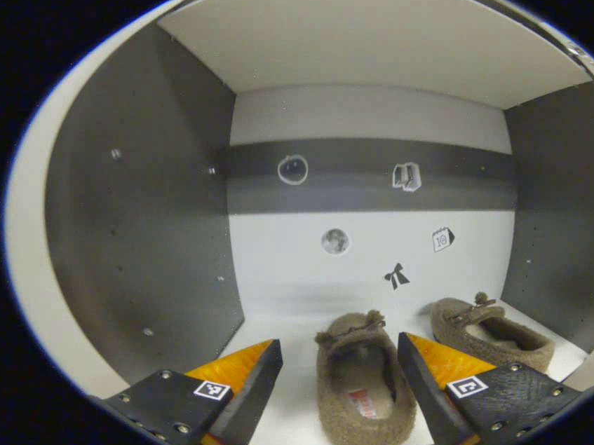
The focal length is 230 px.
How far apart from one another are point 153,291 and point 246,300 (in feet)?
0.743

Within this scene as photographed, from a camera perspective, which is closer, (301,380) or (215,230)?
(301,380)

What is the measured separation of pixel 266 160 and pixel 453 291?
16.18 inches

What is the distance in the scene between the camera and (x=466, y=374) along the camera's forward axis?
0.059 meters

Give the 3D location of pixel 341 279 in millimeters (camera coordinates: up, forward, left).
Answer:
(-104, 346, -70)

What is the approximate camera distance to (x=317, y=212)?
33.9 cm

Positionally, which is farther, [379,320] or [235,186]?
[235,186]

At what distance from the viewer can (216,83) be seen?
25.4 centimetres

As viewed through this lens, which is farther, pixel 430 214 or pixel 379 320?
pixel 430 214

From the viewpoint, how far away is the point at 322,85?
12.19 inches

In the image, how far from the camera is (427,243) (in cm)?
31.8

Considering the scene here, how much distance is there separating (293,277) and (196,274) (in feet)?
0.536

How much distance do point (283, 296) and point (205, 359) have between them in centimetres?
18.4

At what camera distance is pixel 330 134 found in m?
0.320

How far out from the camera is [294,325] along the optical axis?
35.4 cm

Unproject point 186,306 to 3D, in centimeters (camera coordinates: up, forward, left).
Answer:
(-10.2, 21.1, 12.6)

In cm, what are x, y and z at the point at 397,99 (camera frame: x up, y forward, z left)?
(23.7, 29.5, -15.7)

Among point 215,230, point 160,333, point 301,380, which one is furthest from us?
point 215,230

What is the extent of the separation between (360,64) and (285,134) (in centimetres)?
17.3

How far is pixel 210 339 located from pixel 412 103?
0.507 meters

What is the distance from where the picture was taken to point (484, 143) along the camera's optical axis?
275 mm

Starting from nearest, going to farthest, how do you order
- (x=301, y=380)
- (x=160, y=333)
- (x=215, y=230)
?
(x=160, y=333) < (x=301, y=380) < (x=215, y=230)

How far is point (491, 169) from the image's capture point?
0.278m
